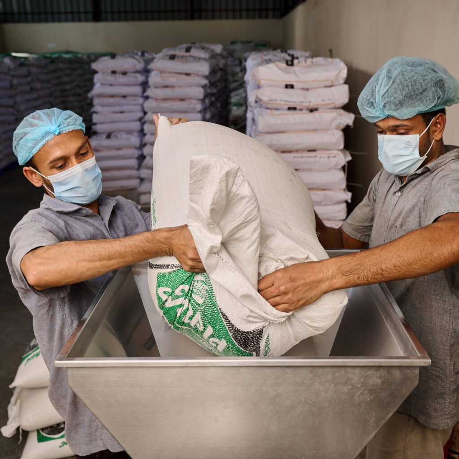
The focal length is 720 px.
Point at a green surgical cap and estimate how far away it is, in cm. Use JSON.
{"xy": [42, 130], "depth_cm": 218.8}
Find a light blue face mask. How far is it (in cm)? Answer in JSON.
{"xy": [77, 183], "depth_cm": 223.4}
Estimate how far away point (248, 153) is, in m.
2.038
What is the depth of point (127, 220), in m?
2.413
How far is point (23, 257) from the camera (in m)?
1.981
